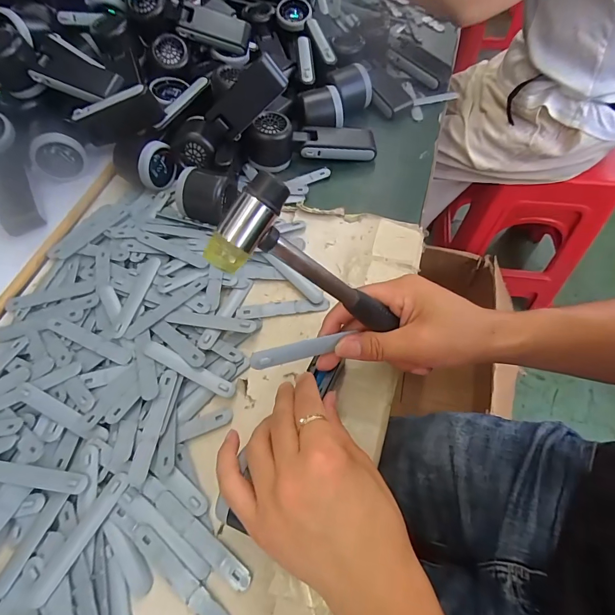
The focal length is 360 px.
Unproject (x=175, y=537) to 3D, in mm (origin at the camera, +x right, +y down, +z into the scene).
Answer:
(-102, 178, 281)

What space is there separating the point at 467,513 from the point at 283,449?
0.317 metres

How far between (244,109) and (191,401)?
330 mm

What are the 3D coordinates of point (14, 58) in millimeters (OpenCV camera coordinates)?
(-344, -292, 427)

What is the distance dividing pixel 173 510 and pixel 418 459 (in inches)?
12.43

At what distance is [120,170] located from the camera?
18.11 inches

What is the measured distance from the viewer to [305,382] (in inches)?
11.09

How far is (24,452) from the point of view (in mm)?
302

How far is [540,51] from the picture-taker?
0.619m

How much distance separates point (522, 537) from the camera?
1.230ft

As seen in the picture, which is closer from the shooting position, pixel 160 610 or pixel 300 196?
pixel 160 610

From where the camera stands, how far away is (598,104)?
63.8 centimetres

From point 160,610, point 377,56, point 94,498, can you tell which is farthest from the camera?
point 377,56

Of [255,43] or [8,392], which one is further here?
[255,43]

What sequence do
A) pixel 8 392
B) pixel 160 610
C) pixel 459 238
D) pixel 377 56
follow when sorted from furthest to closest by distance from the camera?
pixel 459 238, pixel 377 56, pixel 8 392, pixel 160 610

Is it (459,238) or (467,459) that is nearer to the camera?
(467,459)

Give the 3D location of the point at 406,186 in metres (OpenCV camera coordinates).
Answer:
(0.127, -0.156, 0.470)

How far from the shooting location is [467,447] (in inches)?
18.16

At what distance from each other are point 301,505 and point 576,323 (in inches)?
10.27

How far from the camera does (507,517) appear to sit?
0.390m

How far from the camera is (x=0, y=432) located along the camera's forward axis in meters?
0.307

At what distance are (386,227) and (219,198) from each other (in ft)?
0.642

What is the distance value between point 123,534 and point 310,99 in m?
0.508
